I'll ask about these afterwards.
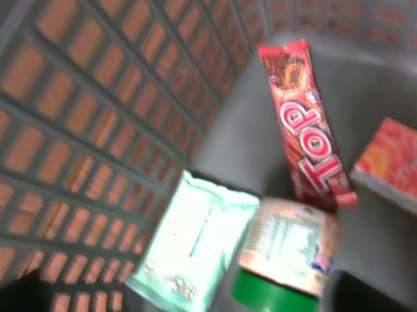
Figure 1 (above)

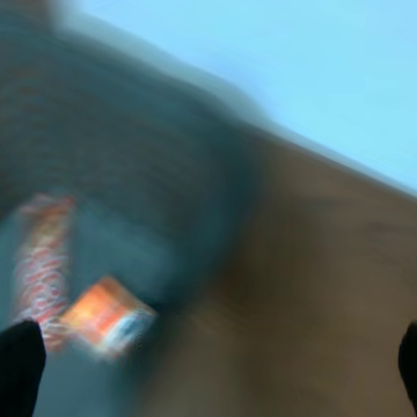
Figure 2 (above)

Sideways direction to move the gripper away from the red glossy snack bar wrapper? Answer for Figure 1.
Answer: left
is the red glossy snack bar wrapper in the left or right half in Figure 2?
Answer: left
